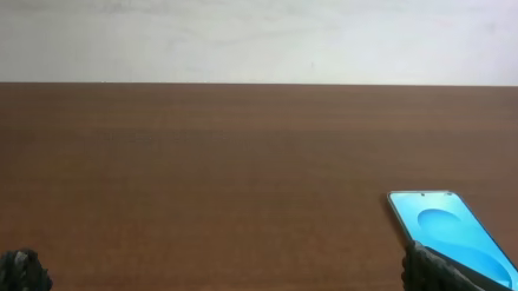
1. Euclidean distance, fingertips → the phone?
31.3 cm
